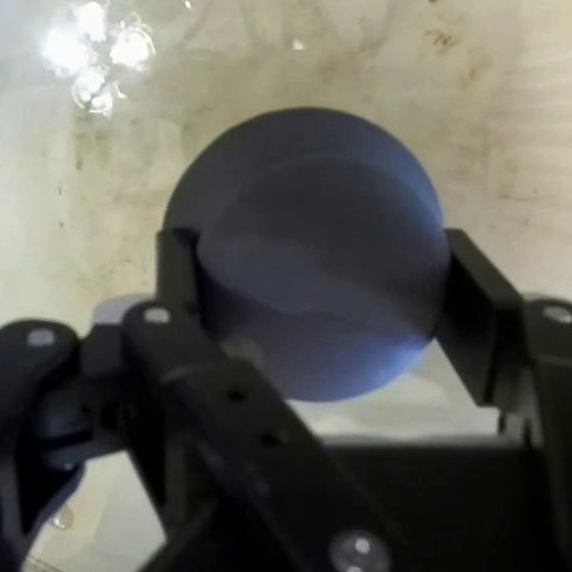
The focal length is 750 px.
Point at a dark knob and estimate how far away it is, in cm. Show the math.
Location: (306, 145)
Endpoints: (260, 116), (377, 387)
Span in pixels = sqrt((377 - 260)^2 + (387 - 116)^2) = 295 px
Real span: about 6.3 cm
Depth = focal length * real span / span in pixels = 750 * 6.3 / 295 = 16.0 cm
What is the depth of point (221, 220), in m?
0.152
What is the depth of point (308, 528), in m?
0.072
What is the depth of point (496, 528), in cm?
8.3
